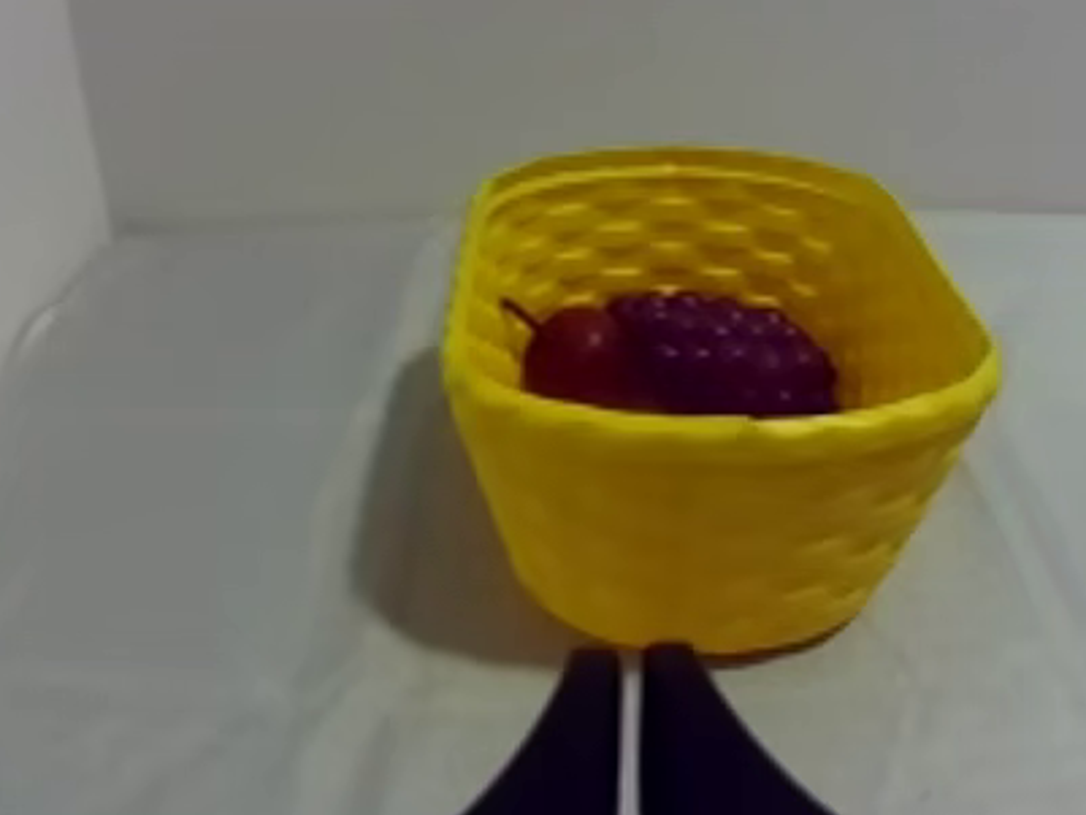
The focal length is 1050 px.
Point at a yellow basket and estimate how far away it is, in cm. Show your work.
Location: (705, 529)
Opposite edges: (450, 400), (987, 400)
Size in pixels = 987 - 450 = 537 px
Real size ≈ 17.3 cm
Distance = focal length · real size / size in pixels = 1050 · 17.3 / 537 = 33.8 cm
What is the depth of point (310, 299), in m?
0.62
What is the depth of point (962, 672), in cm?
36.7
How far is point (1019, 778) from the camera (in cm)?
32.4
